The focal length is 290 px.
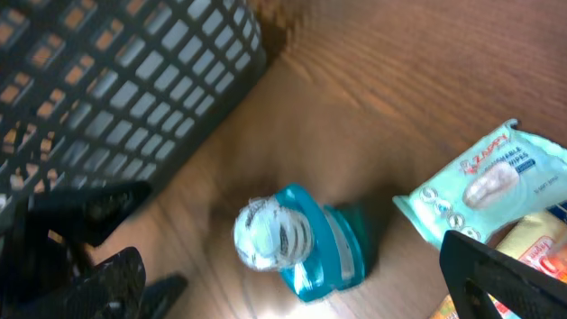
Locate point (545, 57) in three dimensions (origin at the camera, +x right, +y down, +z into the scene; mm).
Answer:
(246, -96, 272)

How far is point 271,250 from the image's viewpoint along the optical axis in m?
0.132

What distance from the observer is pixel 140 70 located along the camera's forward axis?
0.843ft

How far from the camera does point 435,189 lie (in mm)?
251

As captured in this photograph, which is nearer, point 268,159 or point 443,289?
point 443,289

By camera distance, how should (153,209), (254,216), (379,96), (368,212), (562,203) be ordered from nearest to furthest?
(254,216), (562,203), (368,212), (379,96), (153,209)

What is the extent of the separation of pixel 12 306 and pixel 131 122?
169 mm

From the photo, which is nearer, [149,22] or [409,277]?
[149,22]

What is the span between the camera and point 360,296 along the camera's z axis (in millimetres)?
266

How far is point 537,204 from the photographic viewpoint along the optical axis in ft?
0.691

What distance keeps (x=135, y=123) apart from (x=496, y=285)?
0.305 metres

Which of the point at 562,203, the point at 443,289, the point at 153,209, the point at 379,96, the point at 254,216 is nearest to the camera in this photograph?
the point at 254,216

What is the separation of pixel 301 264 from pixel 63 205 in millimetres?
181

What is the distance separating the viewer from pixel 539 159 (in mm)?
225

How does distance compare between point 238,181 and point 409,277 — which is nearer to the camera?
point 409,277

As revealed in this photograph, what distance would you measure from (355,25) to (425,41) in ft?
0.290

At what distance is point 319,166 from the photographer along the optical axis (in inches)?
12.75

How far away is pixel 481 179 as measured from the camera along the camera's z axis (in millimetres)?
232

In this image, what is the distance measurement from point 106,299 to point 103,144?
248 mm

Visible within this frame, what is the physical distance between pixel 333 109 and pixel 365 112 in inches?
1.48

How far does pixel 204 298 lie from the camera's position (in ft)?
1.058

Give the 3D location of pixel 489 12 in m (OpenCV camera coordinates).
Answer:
(0.218, -0.156, 0.306)

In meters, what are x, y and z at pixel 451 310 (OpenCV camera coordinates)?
(0.133, 0.120, 0.230)
